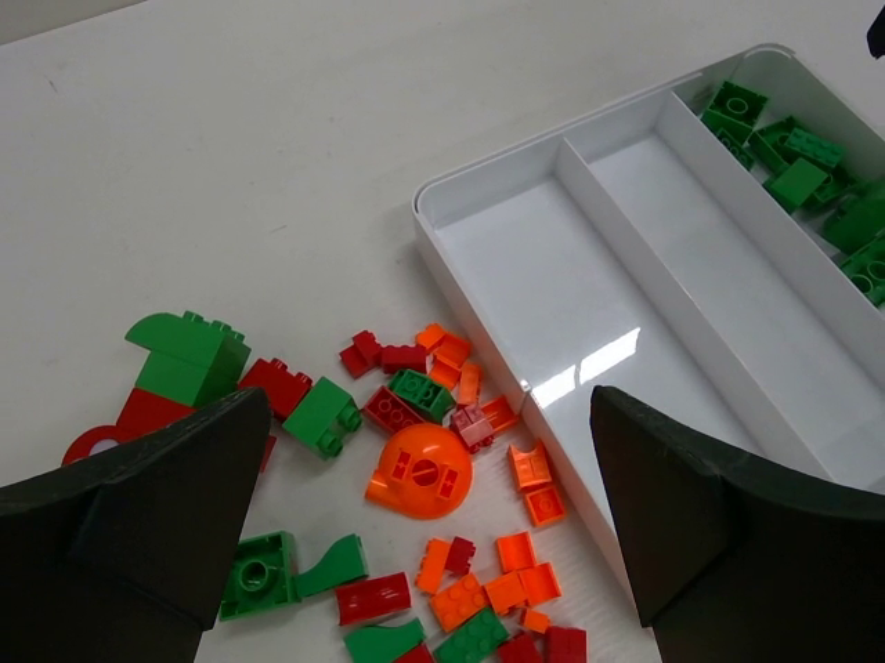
1. For the small green square brick at [791, 187] to be kept by the crop, which half of the frame should be trimmed off, left or right?
Left
2. In a pixel editor, which arrow, right or left, would you hold to drag a marker placed on the small green square brick at [791, 187] over to the green lego at [259, 583]?
Left
3. Starting a slow upward pan at the bottom of the picture, which would a viewer see before the other: the small green square brick at [791, 187] or the green lego at [259, 583]?
The green lego
4. Suppose the wrist-camera picture is spun 180 degrees. Of the small green square brick at [791, 187] or the green lego at [259, 583], which ends up closer to the image's top?
The green lego
